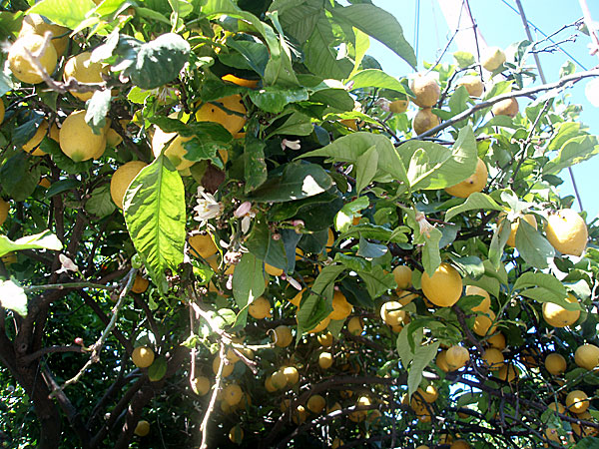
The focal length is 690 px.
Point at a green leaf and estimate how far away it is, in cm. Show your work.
Pixel: (157, 219)
Edge pixels: (154, 160), (162, 293)
Size in pixels = √((162 - 154)² + (293 - 160)²) = 133 px
Physical size ≈ 14.9 cm
Depth = focal length × physical size / size in pixels = 690 × 14.9 / 133 = 77.3 cm
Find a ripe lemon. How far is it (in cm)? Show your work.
Pixel: (81, 139)
Edge pixels: (65, 119), (97, 158)
Size in pixels = √((97 - 65)² + (158 - 119)²) = 50 px
Physical size ≈ 6.4 cm
Depth = focal length × physical size / size in pixels = 690 × 6.4 / 50 = 88.3 cm
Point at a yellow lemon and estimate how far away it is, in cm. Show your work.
Pixel: (124, 180)
Edge pixels: (113, 201), (136, 161)
Size in pixels = √((136 - 113)² + (201 - 161)²) = 46 px
Physical size ≈ 6.0 cm
Depth = focal length × physical size / size in pixels = 690 × 6.0 / 46 = 90.0 cm
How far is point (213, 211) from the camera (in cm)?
81.7
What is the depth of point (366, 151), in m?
0.807
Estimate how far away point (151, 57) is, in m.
0.646
